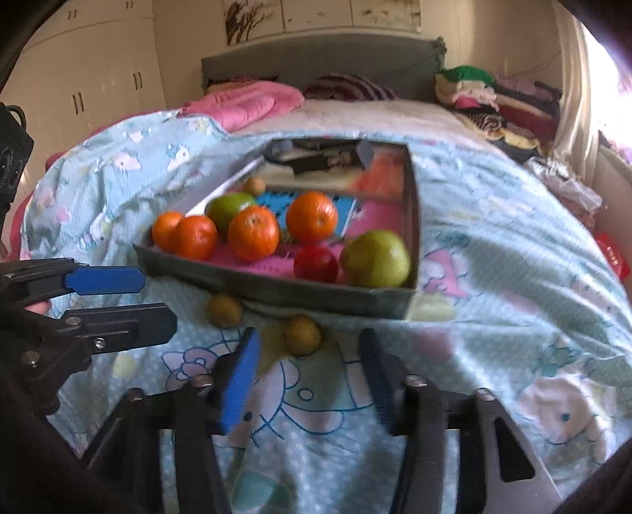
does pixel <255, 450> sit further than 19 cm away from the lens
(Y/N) N
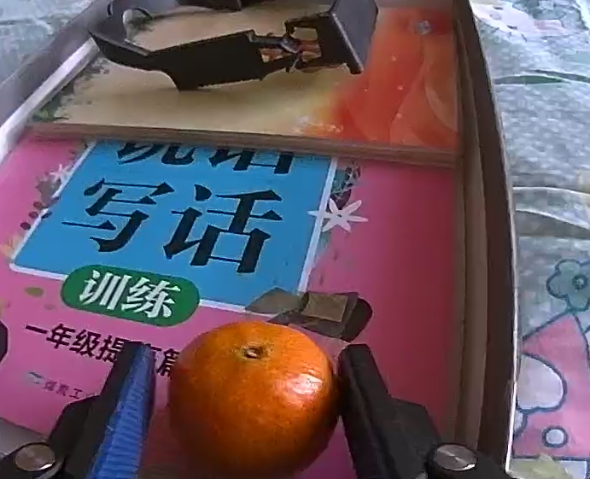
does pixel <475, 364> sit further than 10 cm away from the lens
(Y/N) Y
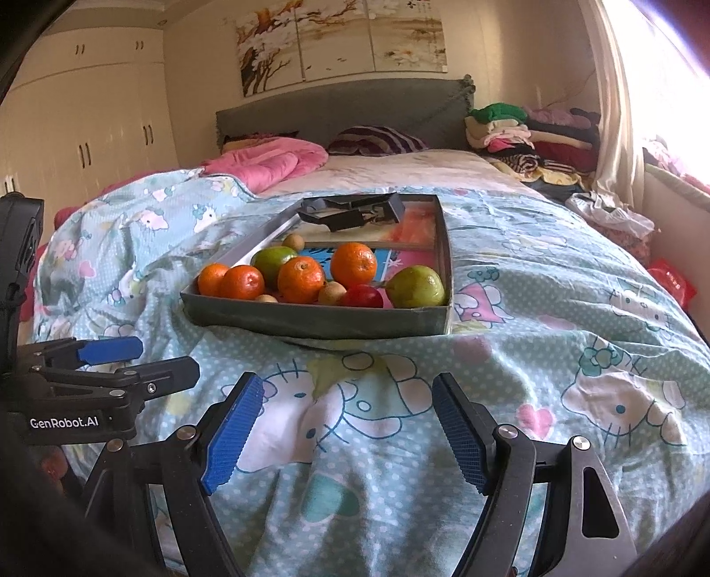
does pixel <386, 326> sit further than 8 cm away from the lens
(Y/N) Y
